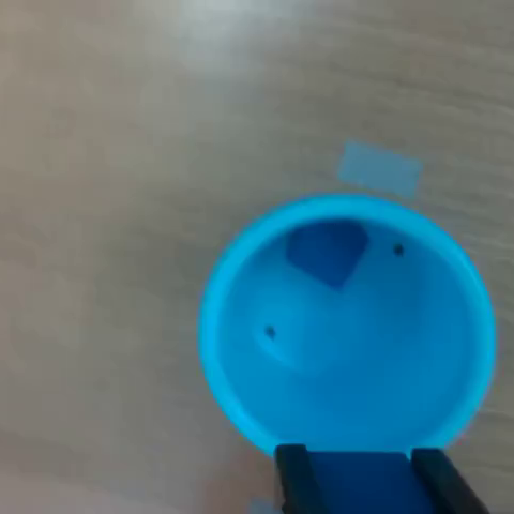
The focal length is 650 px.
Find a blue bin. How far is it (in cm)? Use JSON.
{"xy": [348, 339], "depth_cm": 29.3}
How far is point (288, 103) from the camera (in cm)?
28.0
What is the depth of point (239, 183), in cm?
29.0
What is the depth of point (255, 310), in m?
0.291
